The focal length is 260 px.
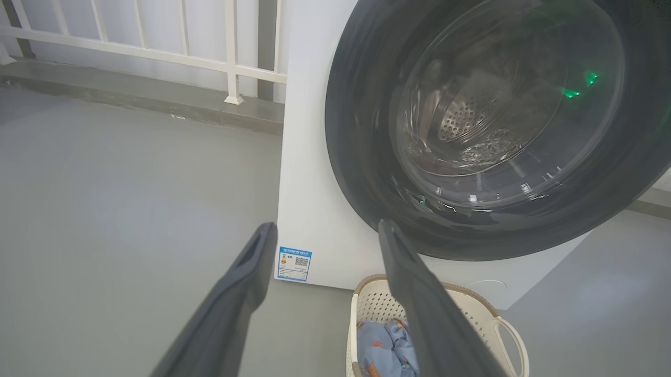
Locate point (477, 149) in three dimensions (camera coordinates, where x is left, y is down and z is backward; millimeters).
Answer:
(-239, -55, -433)

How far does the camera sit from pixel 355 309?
1.359 ft

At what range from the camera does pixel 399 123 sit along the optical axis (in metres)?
0.371

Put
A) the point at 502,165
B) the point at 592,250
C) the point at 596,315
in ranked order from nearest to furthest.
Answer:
the point at 502,165, the point at 596,315, the point at 592,250

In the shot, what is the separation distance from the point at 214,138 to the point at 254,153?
0.175 m

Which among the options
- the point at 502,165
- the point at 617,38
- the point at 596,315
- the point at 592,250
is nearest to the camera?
the point at 617,38

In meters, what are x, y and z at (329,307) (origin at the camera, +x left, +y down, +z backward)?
(0.008, 0.268, -0.561)

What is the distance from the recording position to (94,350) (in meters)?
0.407

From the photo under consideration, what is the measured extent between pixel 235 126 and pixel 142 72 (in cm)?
46.5

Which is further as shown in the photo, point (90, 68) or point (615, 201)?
point (90, 68)

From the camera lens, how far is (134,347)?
426 millimetres

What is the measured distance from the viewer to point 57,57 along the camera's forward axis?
0.997m

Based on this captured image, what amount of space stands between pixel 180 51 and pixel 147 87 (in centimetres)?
20.4

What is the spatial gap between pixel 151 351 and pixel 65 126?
87.1 cm

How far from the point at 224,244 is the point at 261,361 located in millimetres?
273

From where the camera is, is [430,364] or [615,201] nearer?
[430,364]

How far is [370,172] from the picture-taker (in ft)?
1.207

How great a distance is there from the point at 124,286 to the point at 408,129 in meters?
0.604

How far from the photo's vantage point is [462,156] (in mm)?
440

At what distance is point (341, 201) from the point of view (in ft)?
1.420

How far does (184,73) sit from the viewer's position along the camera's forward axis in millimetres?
1070

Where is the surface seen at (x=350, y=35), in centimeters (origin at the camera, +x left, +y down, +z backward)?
(-1.7, -15.4, -27.1)
